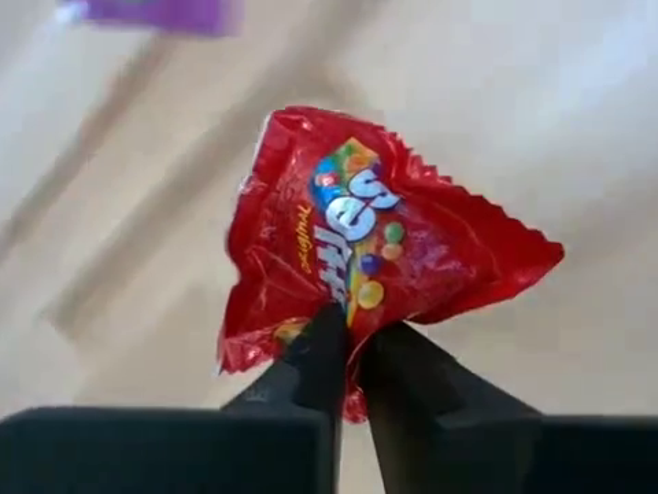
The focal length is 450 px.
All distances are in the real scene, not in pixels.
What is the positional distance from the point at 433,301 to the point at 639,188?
12.0cm

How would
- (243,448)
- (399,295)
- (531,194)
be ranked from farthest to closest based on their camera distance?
(531,194), (399,295), (243,448)

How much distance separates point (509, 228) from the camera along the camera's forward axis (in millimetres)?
95

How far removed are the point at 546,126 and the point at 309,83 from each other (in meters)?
0.09

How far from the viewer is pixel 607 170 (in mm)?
167

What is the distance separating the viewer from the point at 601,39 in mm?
161

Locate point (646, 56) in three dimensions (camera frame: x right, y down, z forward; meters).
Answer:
(0.108, -0.065, 0.159)

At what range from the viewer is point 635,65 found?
6.29 inches

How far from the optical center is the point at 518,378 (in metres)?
0.18

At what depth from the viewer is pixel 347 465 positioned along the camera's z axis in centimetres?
20.7

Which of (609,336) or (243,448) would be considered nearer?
(243,448)

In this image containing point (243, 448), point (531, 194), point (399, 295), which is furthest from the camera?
point (531, 194)

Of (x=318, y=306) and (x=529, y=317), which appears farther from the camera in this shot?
(x=529, y=317)

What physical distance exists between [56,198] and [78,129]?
0.04m

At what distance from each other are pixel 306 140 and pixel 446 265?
0.164ft

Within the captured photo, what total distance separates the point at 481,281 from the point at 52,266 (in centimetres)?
22.5

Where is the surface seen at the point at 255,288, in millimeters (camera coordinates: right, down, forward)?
(-21, 12, 127)

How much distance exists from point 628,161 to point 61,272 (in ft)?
0.86

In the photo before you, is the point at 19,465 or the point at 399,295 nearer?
the point at 19,465

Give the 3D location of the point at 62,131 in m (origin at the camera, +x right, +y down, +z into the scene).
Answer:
(-0.134, -0.058, 0.214)

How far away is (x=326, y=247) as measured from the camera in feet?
0.35

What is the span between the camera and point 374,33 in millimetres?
176

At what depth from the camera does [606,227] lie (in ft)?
0.56
